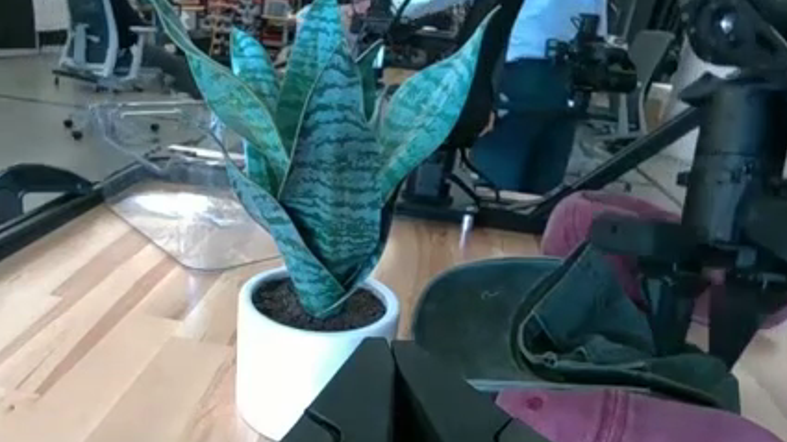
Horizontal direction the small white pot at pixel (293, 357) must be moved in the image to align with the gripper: right.
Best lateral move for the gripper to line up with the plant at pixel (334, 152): left.
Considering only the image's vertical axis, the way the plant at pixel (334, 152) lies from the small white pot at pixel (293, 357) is up.
